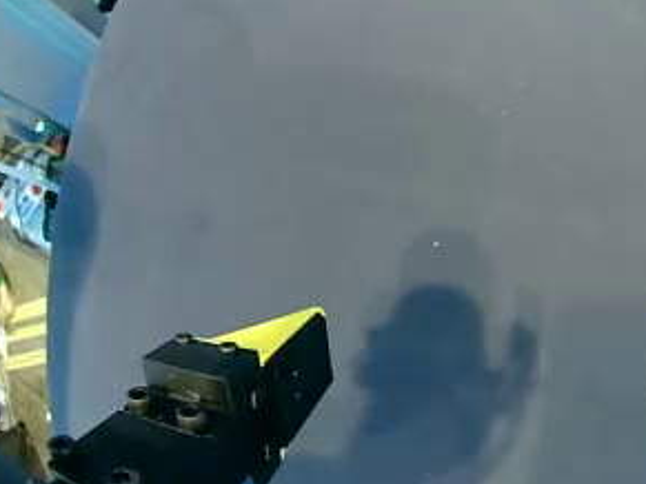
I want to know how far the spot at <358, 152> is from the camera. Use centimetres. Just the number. 37.0
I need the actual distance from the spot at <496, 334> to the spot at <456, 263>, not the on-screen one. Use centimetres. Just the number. 6.3
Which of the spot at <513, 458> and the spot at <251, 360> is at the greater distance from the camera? spot at <513, 458>
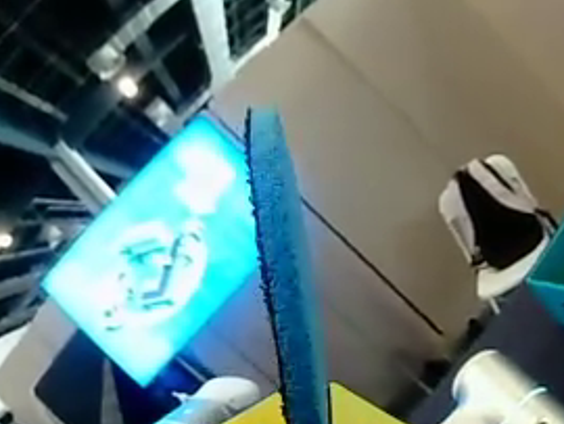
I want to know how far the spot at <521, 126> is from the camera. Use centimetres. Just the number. 212.3
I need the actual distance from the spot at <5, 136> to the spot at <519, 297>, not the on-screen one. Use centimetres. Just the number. 597.0
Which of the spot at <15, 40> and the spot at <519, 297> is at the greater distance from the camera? spot at <15, 40>
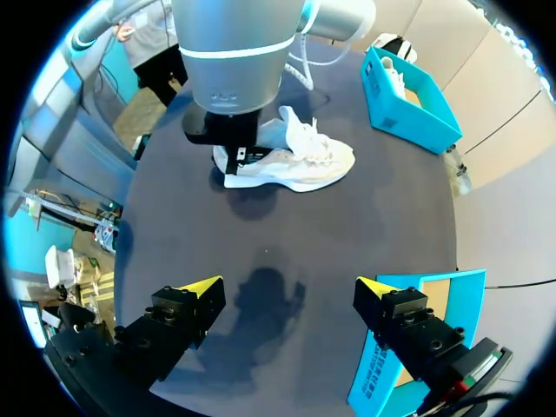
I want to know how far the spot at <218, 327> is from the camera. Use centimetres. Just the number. 30.2
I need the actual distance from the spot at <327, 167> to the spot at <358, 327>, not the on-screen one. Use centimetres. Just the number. 35.2
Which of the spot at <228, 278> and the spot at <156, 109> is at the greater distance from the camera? spot at <156, 109>
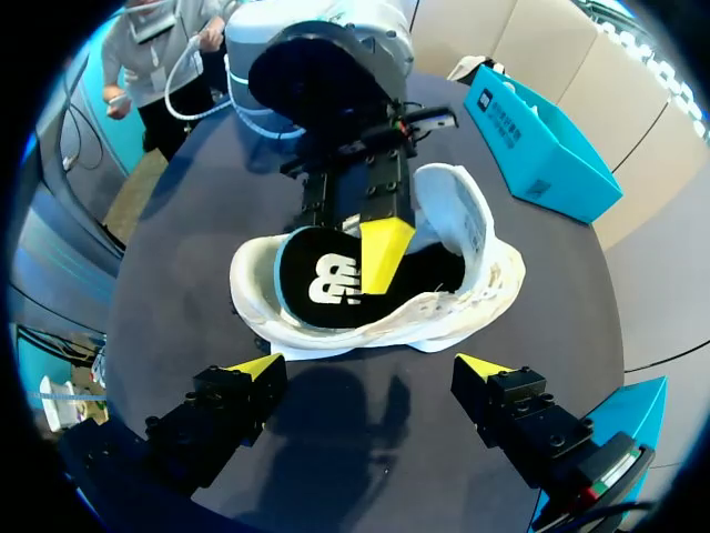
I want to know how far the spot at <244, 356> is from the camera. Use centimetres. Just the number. 19.9
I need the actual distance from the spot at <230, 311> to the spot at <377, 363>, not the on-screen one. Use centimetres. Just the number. 16.3
